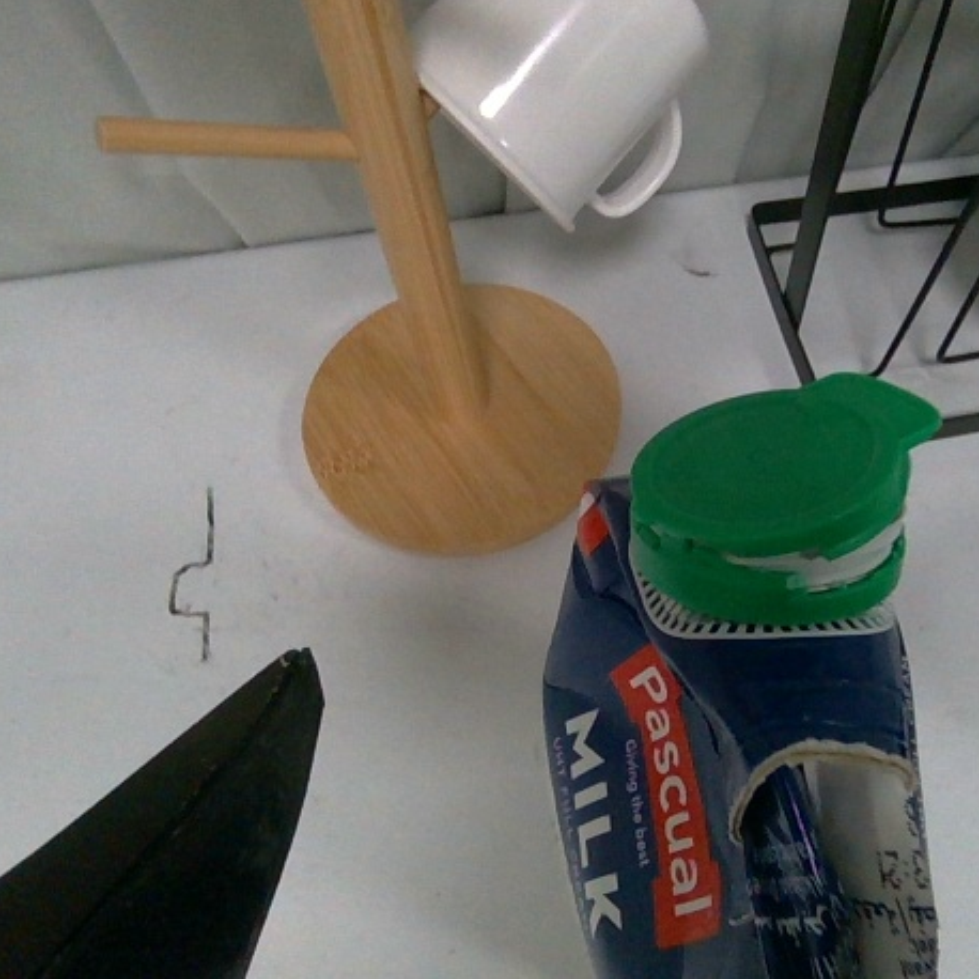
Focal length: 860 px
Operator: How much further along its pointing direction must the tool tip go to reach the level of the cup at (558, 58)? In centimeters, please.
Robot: About 16.8cm
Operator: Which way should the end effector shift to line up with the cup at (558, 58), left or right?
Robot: Left
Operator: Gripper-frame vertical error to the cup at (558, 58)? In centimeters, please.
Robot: Up by 5.4cm
